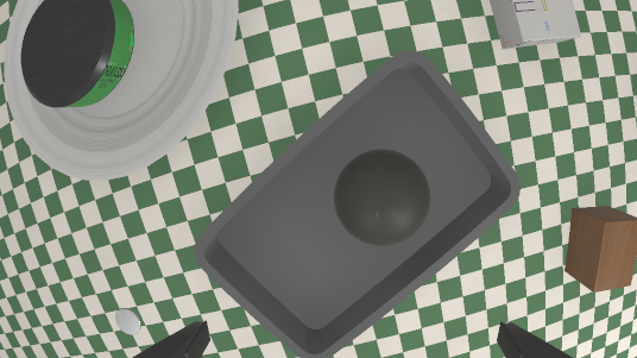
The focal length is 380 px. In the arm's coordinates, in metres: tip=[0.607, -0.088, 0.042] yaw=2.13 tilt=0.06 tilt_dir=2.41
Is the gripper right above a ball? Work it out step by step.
Ball: at (382, 198)
Where the gripper would land: (342, 229)
Error right in the image ≈ 0.019 m
Error up in the image ≈ 0.033 m
Image right, in the arm's axes = (cos(yaw), sin(yaw)) = (cos(2.13), sin(2.13)) = (-0.531, 0.848)
Image up, in the arm's axes = (-sin(yaw), cos(yaw)) = (-0.848, -0.531)
Move = error right · image right + error up · image up = 0.019 · (-0.531, 0.848) + 0.033 · (-0.848, -0.531) = (-0.038, -0.001) m
Target = tip + move = (0.607, -0.088) + (-0.038, -0.001) = (0.569, -0.089) m
Distance to move = √((-0.038)² + (-0.001)²) = 0.038 m
Lined up (within 0.02 m)? 0.038 ≥ 0.02, so no
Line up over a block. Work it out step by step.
Block: at (603, 247)
Where the gripper would land: (342, 229)
Error right in the image ≈ 0.181 m
Error up in the image ≈ -0.005 m
Image right, in the arm's axes = (cos(yaw), sin(yaw)) = (cos(2.13), sin(2.13)) = (-0.531, 0.848)
Image up, in the arm's axes = (-sin(yaw), cos(yaw)) = (-0.848, -0.531)
Move = error right · image right + error up · image up = 0.181 · (-0.531, 0.848) + (-0.005) · (-0.848, -0.531) = (-0.092, 0.156) m
Target = tip + move = (0.607, -0.088) + (-0.092, 0.156) = (0.515, 0.068) m
Distance to move = √((-0.092)² + 0.156²) = 0.181 m
Lined up already (within 0.02 m)? 0.181 ≥ 0.02, so no
